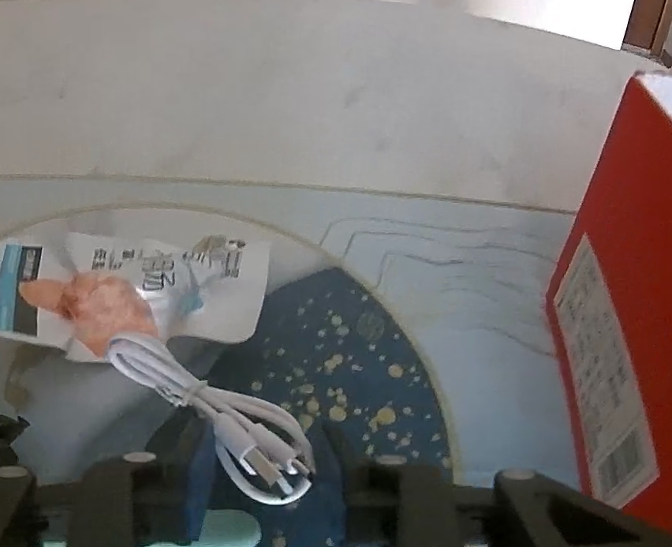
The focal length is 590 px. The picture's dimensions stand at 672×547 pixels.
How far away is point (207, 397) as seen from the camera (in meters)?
0.15

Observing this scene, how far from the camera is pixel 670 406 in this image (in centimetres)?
14.3

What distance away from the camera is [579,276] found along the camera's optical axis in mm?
214

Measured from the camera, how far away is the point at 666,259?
155 millimetres

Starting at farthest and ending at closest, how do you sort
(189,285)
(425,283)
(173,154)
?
(173,154)
(425,283)
(189,285)

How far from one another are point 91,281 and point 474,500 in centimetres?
17.4

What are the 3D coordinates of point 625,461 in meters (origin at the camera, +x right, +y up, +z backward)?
(0.093, -0.057, -0.163)

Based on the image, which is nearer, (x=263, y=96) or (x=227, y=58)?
(x=263, y=96)

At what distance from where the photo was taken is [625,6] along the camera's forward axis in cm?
107.2

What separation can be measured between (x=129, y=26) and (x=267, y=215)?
0.27 meters

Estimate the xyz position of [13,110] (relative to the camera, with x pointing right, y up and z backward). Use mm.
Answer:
(-208, 110, -331)

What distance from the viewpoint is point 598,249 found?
0.20 m

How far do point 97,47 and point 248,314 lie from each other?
30.8 cm

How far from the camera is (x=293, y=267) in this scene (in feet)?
0.82

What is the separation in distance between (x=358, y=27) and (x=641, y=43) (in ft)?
9.77

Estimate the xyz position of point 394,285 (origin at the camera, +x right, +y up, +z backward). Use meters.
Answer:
(0.025, -0.005, -0.249)

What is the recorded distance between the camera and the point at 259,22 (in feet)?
1.46

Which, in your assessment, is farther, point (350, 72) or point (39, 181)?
point (350, 72)

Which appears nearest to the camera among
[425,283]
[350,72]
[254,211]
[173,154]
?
[425,283]

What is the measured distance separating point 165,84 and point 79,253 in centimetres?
17.3

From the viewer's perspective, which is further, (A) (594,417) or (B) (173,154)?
(B) (173,154)

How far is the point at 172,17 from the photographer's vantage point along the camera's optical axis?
443 millimetres

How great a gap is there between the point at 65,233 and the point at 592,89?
15.53 inches
